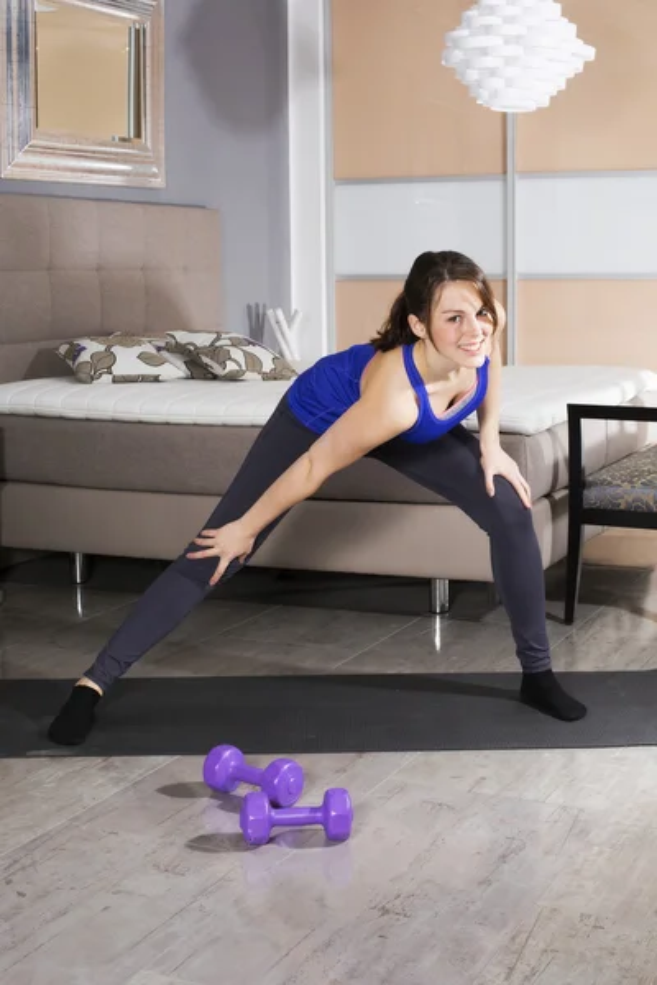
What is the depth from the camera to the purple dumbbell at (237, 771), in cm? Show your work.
Opposite edges: (203, 764), (303, 787)
Physical size across the view ≈ 17.8 cm
Apparent size = sqrt((303 - 203)^2 + (787 - 764)^2) = 103 px
Focal length ≈ 1440 px
Depth = focal length * physical size / apparent size = 1440 * 17.8 / 103 = 248.9 cm
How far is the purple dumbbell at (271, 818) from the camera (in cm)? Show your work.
Opposite edges: (239, 819), (352, 814)
Physical size across the view ≈ 18.2 cm
Apparent size = sqrt((352 - 239)^2 + (819 - 814)^2) = 113 px
Depth = focal length * physical size / apparent size = 1440 * 18.2 / 113 = 231.9 cm
